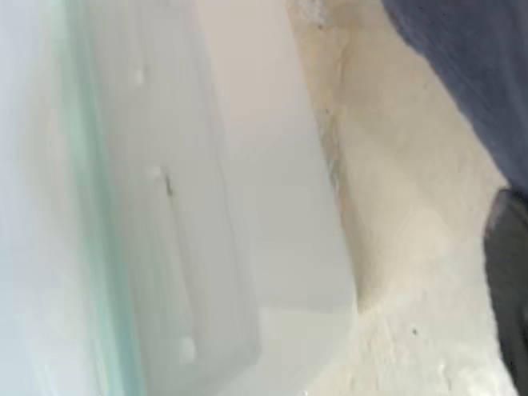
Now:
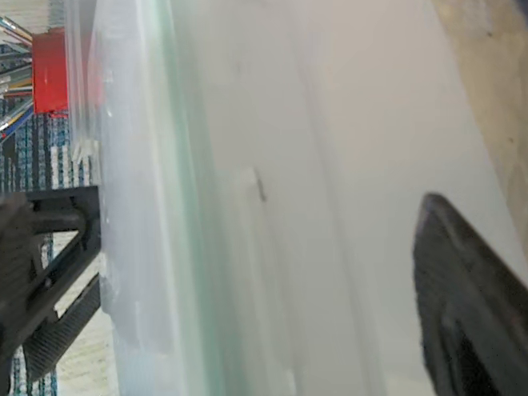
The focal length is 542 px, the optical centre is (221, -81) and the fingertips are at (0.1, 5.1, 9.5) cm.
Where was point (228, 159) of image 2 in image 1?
[137, 159]
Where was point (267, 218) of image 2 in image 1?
[173, 211]
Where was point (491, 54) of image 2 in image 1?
[320, 43]
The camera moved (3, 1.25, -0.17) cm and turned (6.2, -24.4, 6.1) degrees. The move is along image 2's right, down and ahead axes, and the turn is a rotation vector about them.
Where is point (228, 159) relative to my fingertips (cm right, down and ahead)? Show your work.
In image 1: (137, 159)
Lens distortion: small
Without the rotation = (137, 159) rotated by (-6.2, 24.4, -6.1) degrees = (407, 240)
Disparity in x = 407 - 228 = 179 px
Pixels from centre = 407 - 221 = 186 px
Depth = (focal length × move right - pixels from centre × move ahead) / disparity = (542 × 3 - 186 × (-0.17)) / 179 = (1626 - (-31.62)) / 179 = 1657.62 / 179 = 9.3 cm
Right of the camera ≈ 0.1 cm
Down from the camera ≈ 3.8 cm
Offset = (right, down, depth) - fingertips = (0.1, 3.8, 9.3) - (0.1, 5.1, 9.5) = (0.0, -1.3, -0.2) cm
Would closing now pinch that exact spot? maybe
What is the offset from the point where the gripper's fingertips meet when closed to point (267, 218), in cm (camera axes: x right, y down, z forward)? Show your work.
In image 1: (173, 211)
Lens distortion: small
Without the rotation = (173, 211) rotated by (-6.2, 24.4, -6.1) degrees = (457, 308)
Disparity in x = 457 - 267 = 190 px
Pixels from centre = 457 - 221 = 236 px
Depth = (focal length × move right - pixels from centre × move ahead) / disparity = (542 × 3 - 236 × (-0.17)) / 190 = (1626 - (-40.12)) / 190 = 1666.12 / 190 = 8.8 cm
Right of the camera ≈ 0.7 cm
Down from the camera ≈ 4.5 cm
Offset = (right, down, depth) - fingertips = (0.7, 4.5, 8.8) - (0.1, 5.1, 9.5) = (0.6, -0.6, -0.7) cm
Would closing now pinch that exact spot? yes
